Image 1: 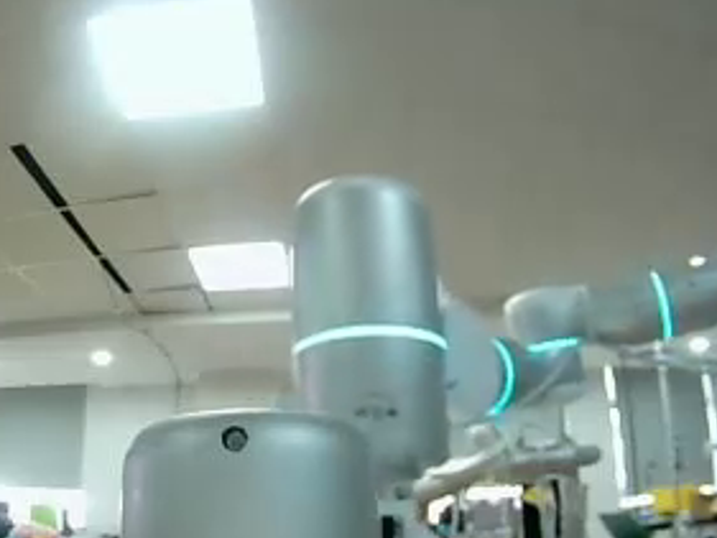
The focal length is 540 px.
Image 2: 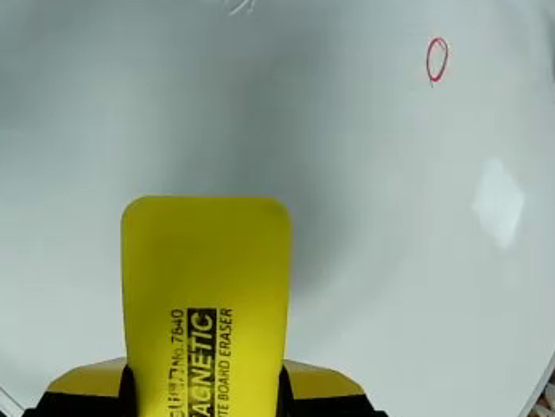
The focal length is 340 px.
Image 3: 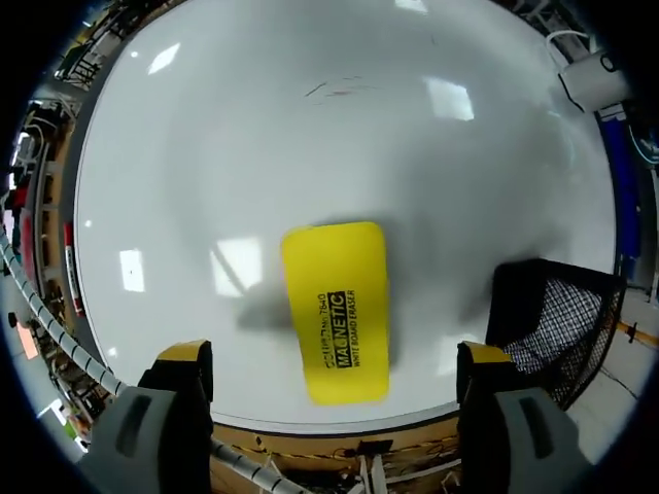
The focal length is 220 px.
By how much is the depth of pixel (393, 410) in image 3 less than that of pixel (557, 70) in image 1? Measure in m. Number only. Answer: 2.03
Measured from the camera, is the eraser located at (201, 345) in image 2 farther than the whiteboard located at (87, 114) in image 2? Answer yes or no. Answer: no
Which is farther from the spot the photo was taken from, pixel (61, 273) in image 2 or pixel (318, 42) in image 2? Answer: pixel (318, 42) in image 2
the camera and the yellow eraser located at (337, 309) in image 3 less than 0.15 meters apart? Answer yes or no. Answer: yes
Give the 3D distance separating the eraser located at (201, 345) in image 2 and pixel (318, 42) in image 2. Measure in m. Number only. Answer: 0.18
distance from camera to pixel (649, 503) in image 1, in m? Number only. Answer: 4.25
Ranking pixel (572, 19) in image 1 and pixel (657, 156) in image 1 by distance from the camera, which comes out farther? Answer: pixel (657, 156) in image 1
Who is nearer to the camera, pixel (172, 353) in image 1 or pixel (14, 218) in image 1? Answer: pixel (14, 218) in image 1
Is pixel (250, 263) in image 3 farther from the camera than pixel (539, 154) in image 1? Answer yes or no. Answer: no
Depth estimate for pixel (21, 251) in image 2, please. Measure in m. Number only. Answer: 0.15
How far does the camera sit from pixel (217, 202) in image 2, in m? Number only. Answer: 0.09
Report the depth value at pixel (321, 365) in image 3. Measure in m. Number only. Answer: 0.11
